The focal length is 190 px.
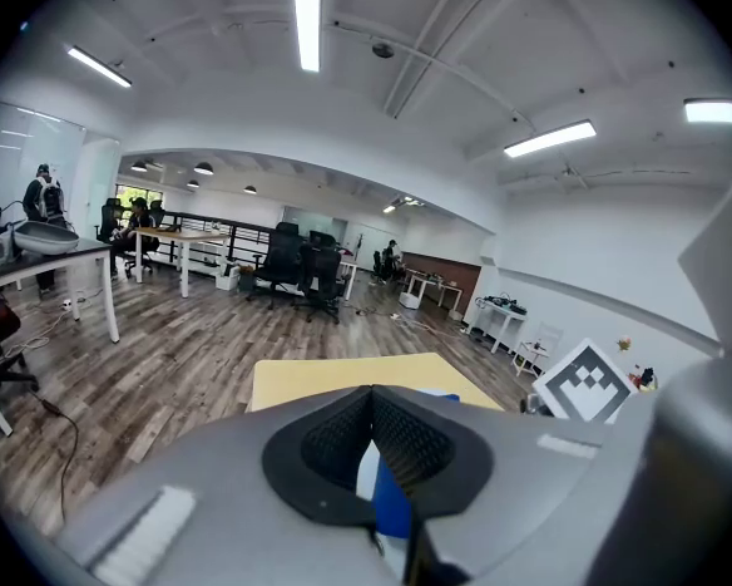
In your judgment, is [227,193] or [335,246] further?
[227,193]

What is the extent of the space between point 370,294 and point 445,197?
276.1cm

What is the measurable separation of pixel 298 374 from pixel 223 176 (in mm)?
6838

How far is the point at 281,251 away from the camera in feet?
8.60

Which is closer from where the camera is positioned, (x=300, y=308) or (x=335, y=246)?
(x=335, y=246)

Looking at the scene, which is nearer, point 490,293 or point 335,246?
point 335,246

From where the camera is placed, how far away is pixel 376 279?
620.5 centimetres

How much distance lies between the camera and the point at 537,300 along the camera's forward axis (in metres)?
2.66

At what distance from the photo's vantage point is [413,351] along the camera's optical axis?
229.2 cm

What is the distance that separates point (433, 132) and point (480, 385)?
13.881 ft

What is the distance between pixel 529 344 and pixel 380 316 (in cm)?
248.7

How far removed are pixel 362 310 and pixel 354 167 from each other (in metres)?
2.44

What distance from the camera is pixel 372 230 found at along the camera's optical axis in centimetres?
547.4

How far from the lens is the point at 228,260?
270.6cm

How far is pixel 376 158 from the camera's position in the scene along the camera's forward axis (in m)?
2.79

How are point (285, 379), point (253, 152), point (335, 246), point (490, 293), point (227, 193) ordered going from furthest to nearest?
1. point (227, 193)
2. point (490, 293)
3. point (253, 152)
4. point (335, 246)
5. point (285, 379)

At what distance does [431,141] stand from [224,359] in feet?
14.44

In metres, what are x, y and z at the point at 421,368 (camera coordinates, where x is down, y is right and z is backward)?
(0.236, 0.174, -0.552)

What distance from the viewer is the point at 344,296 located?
387.2 centimetres

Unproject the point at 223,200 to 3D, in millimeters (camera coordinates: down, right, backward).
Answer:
(-2770, -4263, -4589)

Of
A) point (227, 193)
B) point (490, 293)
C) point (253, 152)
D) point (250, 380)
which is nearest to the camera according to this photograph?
point (250, 380)

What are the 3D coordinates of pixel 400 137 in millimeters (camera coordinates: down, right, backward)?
(-2757, 585, -2758)

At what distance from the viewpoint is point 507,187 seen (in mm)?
3233
